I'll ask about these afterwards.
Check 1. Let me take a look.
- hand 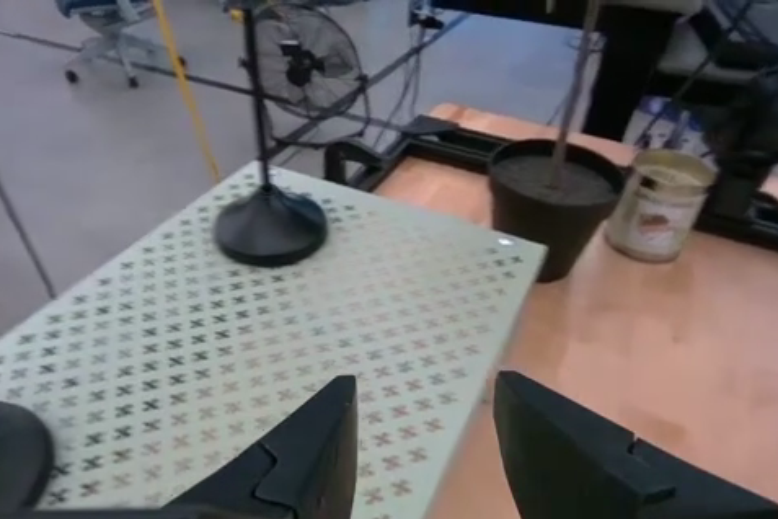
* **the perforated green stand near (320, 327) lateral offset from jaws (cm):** 3.7 to the left
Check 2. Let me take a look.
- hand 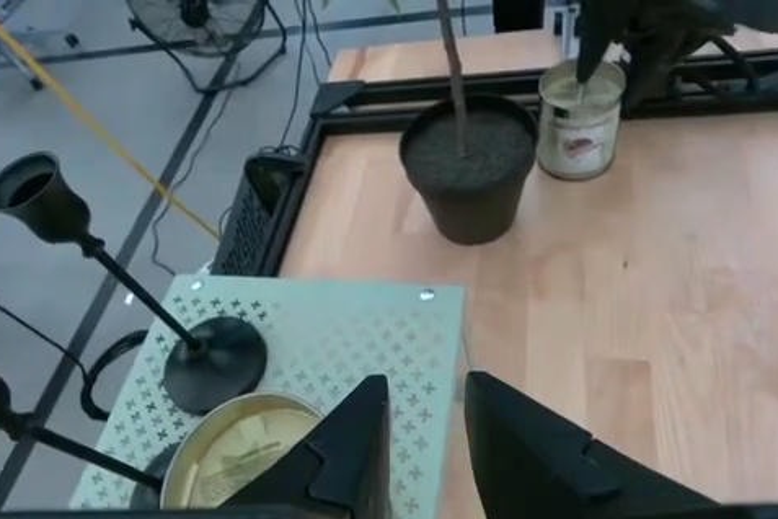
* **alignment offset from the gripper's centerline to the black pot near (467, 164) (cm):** 6.9 to the right, 0.9 up
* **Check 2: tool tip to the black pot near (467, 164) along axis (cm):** 36.9
